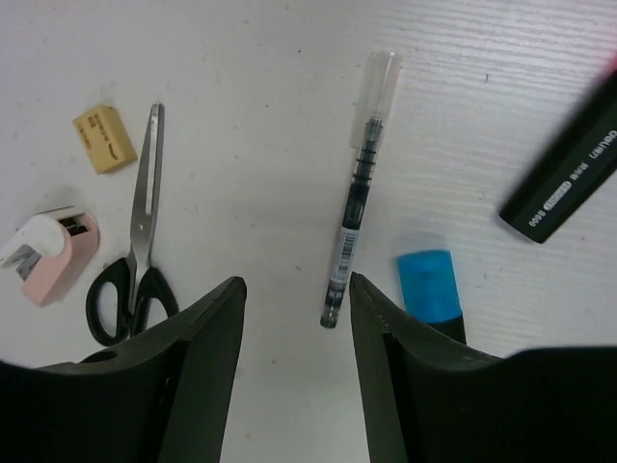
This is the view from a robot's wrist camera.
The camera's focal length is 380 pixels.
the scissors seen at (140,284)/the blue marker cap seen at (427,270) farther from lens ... scissors
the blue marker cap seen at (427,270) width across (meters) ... 0.026
